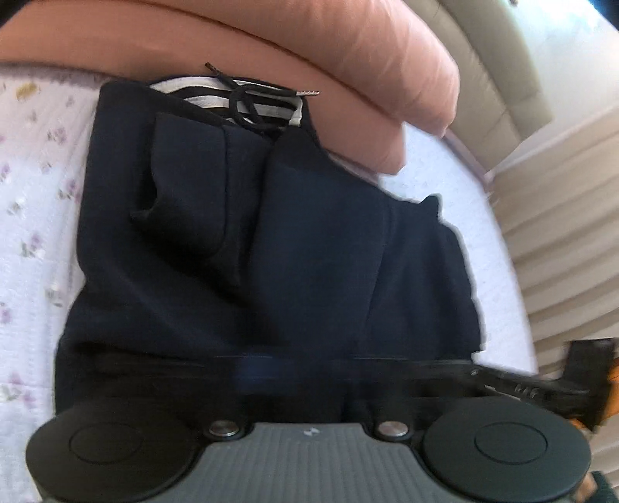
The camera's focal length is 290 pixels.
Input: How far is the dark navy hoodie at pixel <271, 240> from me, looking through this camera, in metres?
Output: 0.171 metres
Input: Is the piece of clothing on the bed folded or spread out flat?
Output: It is folded.
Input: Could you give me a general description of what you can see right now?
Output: I'm looking down at a dark piece of clothing with a striped lining, lying on a pale floral sheet. Behind it are some plump, salmon-pink bedding items, with a cream padded surface and beige pleated fabric further back. Parts of my own gripper show along the bottom of the view.
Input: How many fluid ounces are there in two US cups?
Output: 16 fluid ounces
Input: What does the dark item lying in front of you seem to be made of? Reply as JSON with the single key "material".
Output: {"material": "fabric"}
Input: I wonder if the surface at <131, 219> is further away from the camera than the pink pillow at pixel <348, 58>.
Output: no
